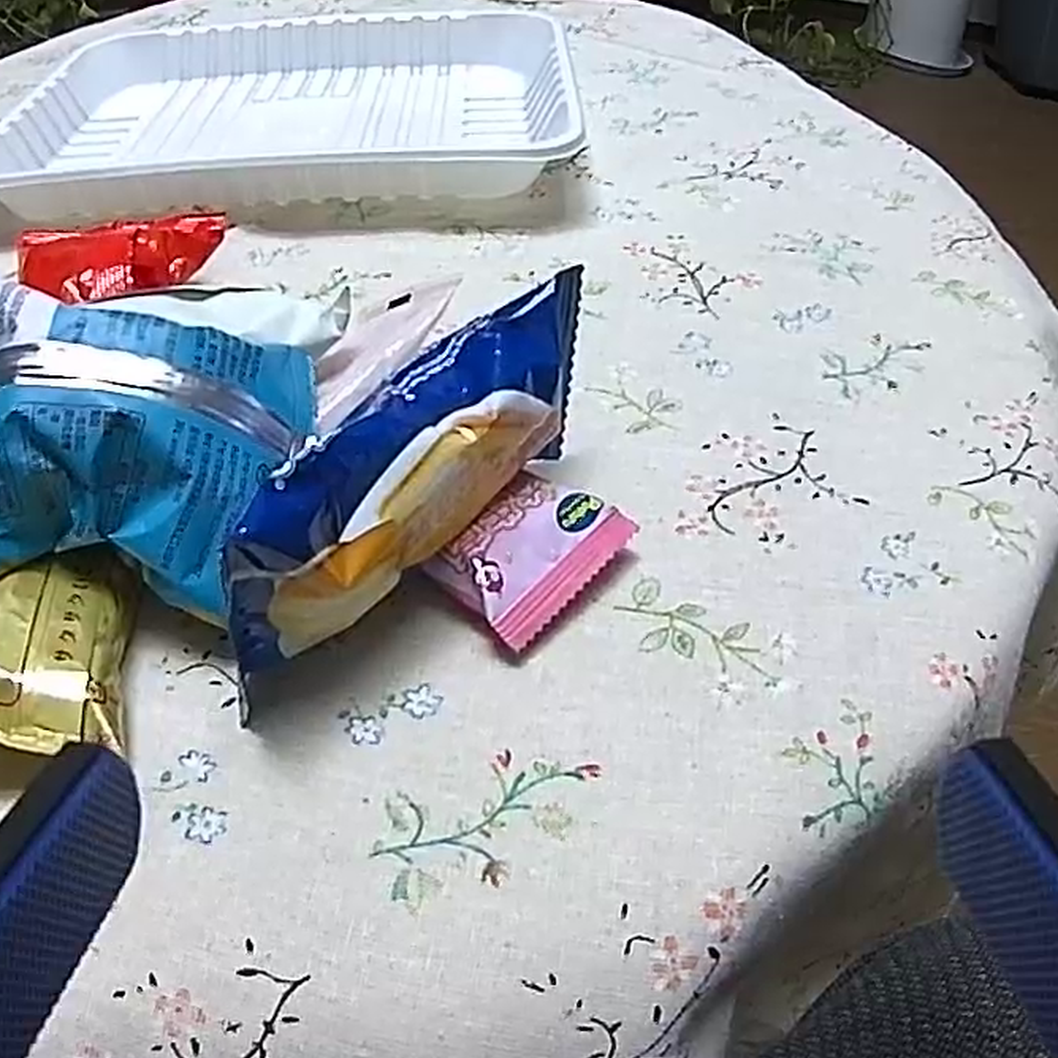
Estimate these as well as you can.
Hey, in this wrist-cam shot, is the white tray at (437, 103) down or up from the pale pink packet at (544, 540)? up
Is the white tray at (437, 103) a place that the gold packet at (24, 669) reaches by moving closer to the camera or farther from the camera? farther
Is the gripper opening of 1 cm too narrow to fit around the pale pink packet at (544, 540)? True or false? true
